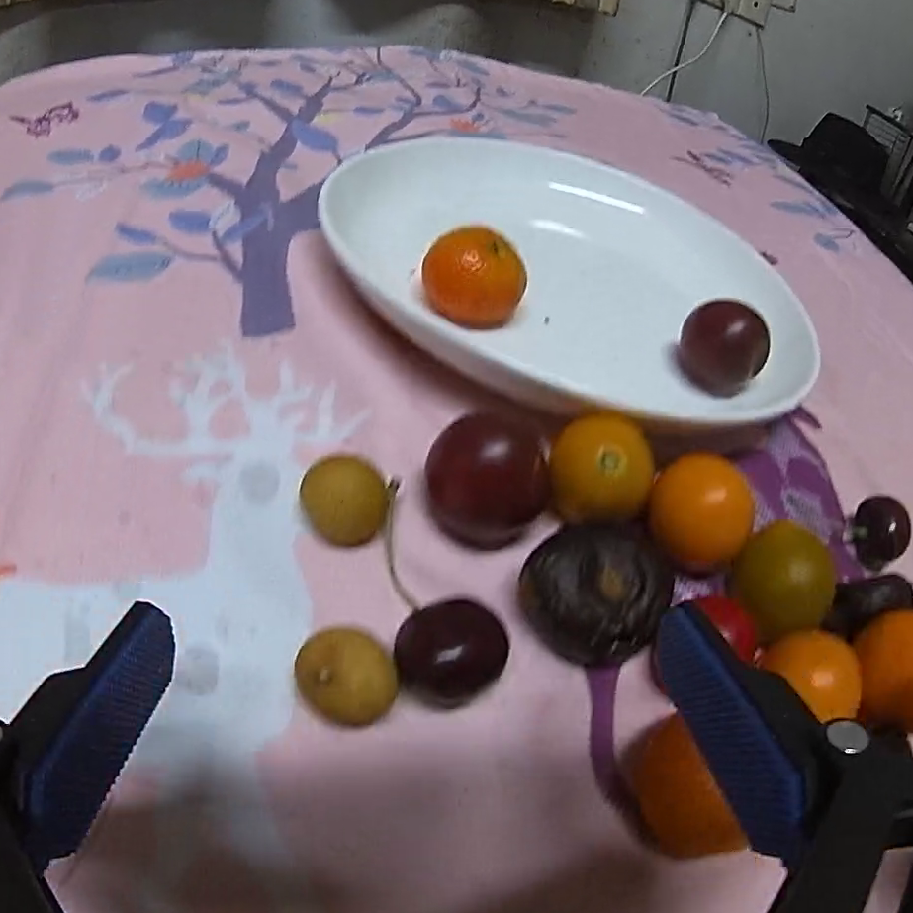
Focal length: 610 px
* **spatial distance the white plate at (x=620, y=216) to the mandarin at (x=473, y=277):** 17.6 cm
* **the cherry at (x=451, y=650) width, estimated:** 2.9 cm
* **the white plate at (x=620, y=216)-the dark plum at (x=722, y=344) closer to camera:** the dark plum
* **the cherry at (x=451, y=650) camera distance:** 14.1 cm
